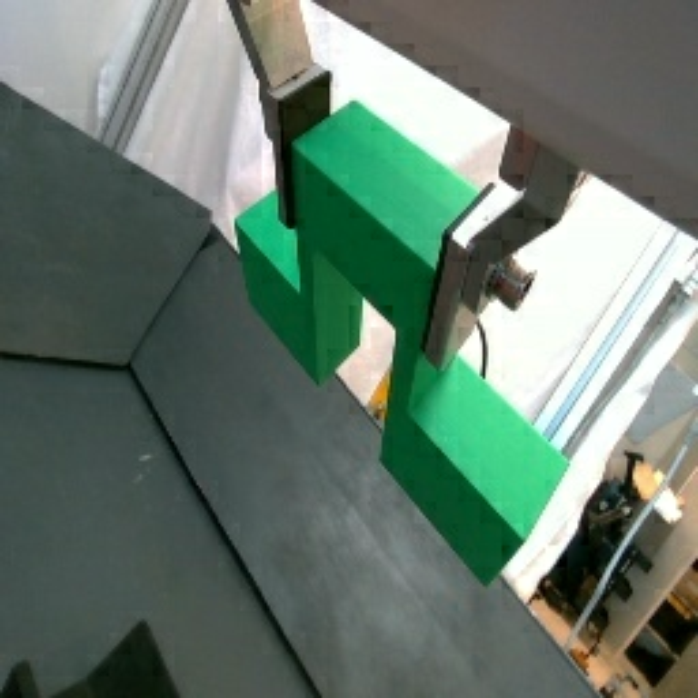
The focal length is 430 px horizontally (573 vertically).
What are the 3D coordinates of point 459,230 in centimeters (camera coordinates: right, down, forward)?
(2.9, -2.2, 10.3)

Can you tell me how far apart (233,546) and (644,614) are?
3.40 m

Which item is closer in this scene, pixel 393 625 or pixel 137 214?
pixel 393 625

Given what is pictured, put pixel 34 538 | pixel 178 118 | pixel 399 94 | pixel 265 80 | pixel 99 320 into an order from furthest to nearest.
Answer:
pixel 178 118
pixel 399 94
pixel 99 320
pixel 34 538
pixel 265 80

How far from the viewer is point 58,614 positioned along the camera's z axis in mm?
297

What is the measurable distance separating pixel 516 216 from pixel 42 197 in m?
0.52

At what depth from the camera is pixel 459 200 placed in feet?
0.42

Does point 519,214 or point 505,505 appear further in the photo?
point 505,505

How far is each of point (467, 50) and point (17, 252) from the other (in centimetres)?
50.4

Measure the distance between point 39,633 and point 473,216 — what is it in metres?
0.34

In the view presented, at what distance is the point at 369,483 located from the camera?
19.35 inches

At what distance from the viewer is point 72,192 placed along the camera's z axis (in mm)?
481

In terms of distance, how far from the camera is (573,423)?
1.755 ft

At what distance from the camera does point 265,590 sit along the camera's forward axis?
0.43m

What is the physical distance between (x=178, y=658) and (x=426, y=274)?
1.079 ft

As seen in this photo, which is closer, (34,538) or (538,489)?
(538,489)

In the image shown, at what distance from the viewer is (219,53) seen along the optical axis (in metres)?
0.89

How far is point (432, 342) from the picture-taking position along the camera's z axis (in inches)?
4.86

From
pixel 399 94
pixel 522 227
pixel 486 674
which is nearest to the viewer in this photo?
pixel 522 227

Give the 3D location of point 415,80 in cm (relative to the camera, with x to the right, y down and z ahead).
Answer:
(12.1, -32.9, 68.6)

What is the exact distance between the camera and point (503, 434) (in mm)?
154

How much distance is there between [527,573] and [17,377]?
581 mm

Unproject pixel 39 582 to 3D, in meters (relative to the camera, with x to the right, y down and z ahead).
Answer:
(-0.216, 0.124, 0.303)
